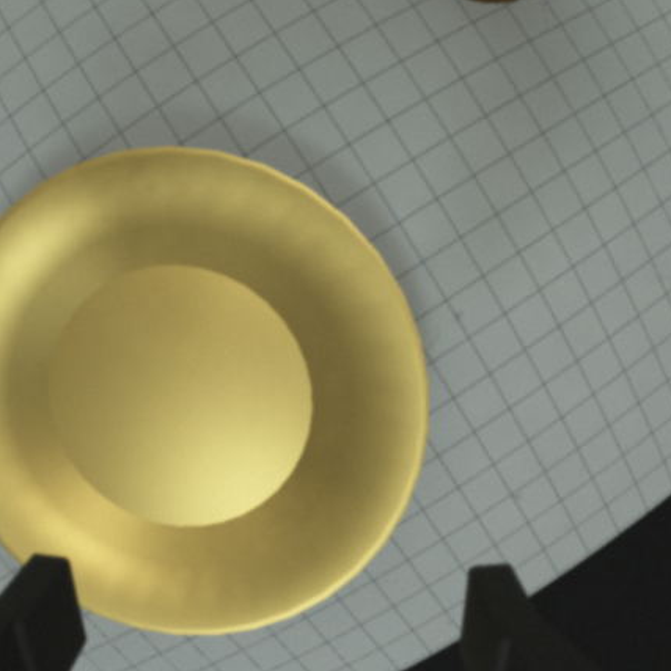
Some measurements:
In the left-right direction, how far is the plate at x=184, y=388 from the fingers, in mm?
Left: 34 millimetres
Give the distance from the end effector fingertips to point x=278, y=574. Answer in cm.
Roughly 9.5 centimetres
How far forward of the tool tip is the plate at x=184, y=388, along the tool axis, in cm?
Roughly 9.5 centimetres
